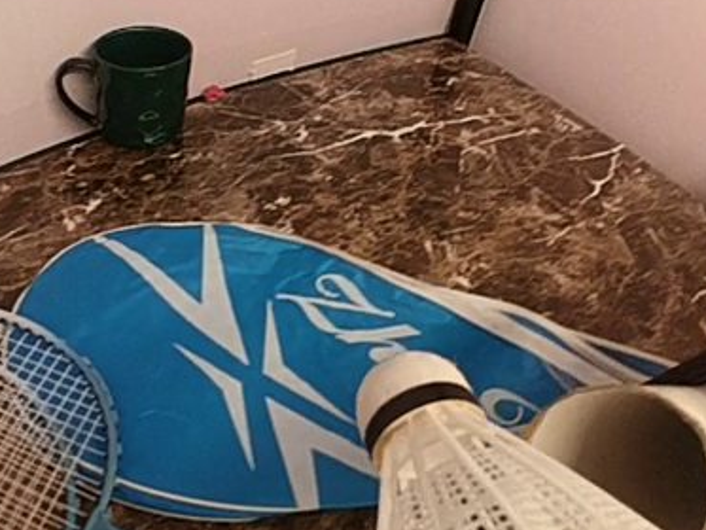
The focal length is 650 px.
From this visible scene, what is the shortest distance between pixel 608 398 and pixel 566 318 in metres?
0.34

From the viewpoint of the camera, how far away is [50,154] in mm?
532

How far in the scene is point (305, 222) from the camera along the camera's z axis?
0.53 meters

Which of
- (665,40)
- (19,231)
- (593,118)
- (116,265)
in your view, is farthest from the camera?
(593,118)

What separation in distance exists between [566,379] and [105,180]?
1.311 feet

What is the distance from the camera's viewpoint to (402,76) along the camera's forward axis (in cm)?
76.4

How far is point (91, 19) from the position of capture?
1.710ft

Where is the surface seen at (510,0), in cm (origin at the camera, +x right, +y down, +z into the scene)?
(22.7, -39.1, 88.6)

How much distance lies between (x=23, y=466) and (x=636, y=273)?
1.750 ft

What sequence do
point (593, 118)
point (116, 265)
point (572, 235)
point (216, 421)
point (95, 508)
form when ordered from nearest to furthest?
point (95, 508) → point (216, 421) → point (116, 265) → point (572, 235) → point (593, 118)

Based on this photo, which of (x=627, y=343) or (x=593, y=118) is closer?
(x=627, y=343)

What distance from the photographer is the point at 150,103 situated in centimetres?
52.7

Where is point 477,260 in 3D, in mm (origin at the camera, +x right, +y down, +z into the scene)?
(105, -4, 540)

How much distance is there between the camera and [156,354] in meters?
0.39

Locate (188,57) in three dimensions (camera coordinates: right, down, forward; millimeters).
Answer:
(-140, -176, 523)

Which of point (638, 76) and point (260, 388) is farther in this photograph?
point (638, 76)

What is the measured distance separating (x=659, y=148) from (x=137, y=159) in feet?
2.17

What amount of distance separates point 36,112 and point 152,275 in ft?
0.77

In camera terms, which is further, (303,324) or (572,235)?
(572,235)

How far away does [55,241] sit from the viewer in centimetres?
46.1

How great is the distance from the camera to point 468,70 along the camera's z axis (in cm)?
81.3

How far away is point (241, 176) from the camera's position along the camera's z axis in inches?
21.97

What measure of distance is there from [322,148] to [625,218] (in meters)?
0.32
